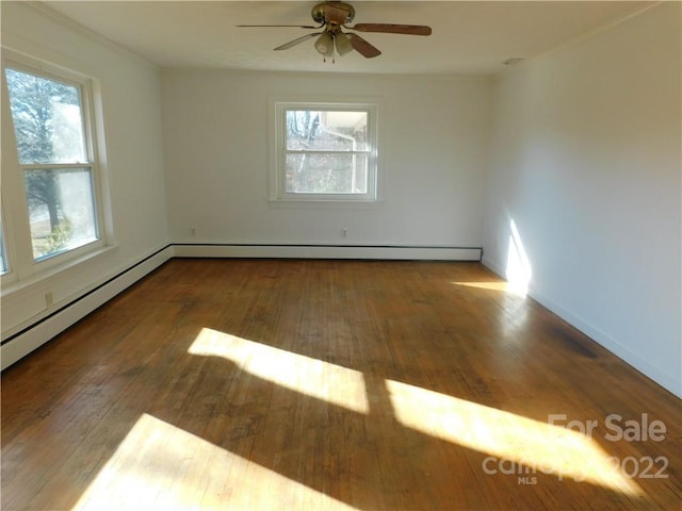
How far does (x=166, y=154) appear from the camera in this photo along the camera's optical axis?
18.7 feet

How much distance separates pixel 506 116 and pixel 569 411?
3737 millimetres

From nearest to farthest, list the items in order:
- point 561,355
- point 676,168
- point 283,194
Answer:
point 676,168 → point 561,355 → point 283,194

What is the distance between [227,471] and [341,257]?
417 centimetres

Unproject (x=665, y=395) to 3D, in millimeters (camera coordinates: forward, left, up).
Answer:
(2650, -1937, -836)

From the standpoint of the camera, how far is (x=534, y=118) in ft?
14.7

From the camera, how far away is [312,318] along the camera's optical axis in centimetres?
383

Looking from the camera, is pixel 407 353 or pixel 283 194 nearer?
pixel 407 353

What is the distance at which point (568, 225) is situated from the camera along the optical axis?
383cm

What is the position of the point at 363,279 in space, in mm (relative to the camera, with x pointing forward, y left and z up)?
(5102, -263, -275)

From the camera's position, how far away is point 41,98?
3303mm

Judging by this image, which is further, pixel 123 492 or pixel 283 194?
pixel 283 194

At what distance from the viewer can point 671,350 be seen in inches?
106

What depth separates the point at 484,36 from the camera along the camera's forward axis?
144 inches

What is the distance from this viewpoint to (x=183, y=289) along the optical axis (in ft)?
15.2

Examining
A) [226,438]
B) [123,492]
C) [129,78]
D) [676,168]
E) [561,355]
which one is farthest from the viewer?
[129,78]

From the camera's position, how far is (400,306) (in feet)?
13.8

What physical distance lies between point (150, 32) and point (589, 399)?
4.25 m

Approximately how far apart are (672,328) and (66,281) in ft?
14.0

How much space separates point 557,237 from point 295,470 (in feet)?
10.3

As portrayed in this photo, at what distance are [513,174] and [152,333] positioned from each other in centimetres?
403

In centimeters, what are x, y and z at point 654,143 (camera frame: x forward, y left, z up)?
(285, -201, 72)
